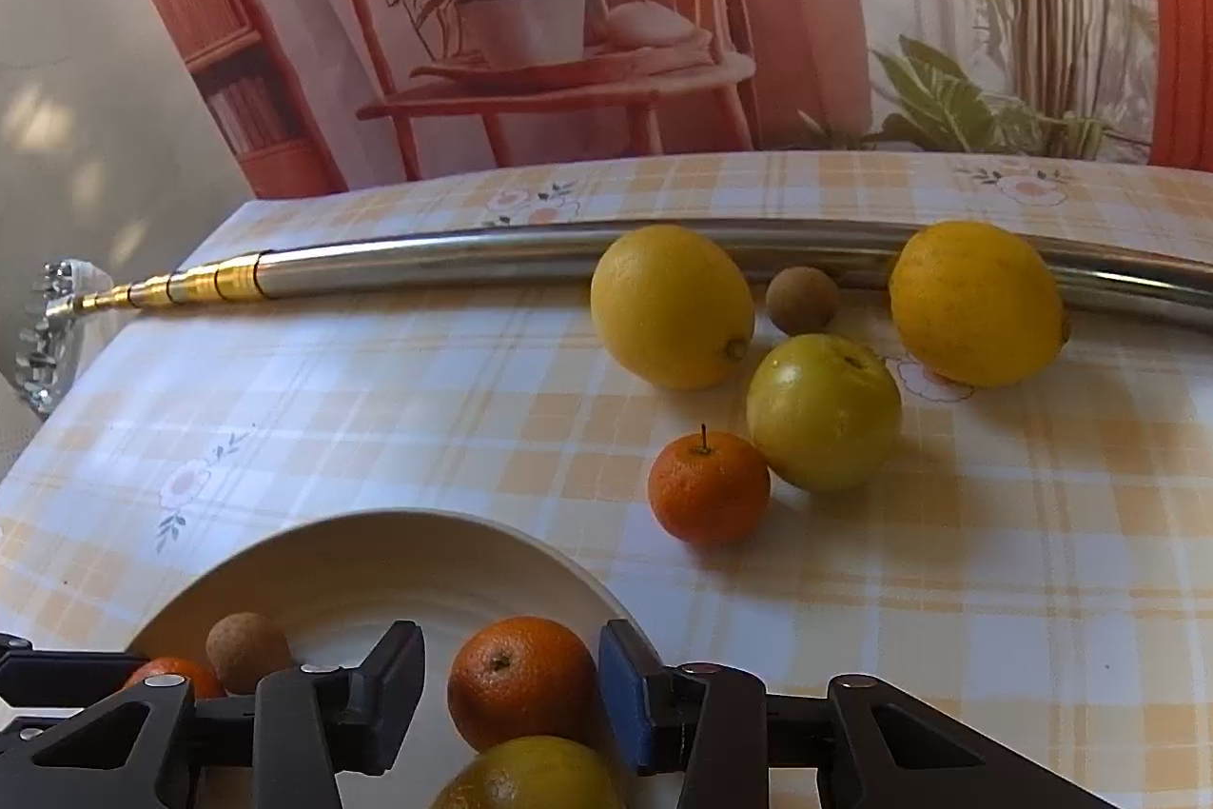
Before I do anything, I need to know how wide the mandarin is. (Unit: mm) Roughly 36 millimeters.
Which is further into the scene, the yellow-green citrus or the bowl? The bowl is further away.
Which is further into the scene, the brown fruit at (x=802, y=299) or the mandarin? The farther one is the brown fruit.
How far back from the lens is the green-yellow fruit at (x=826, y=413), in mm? It's 184 millimeters away.
